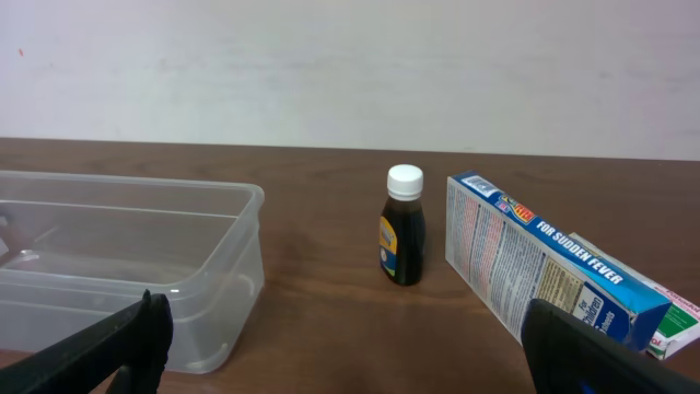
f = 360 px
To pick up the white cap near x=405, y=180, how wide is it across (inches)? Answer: 1in
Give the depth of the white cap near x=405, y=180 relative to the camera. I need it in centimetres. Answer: 29cm
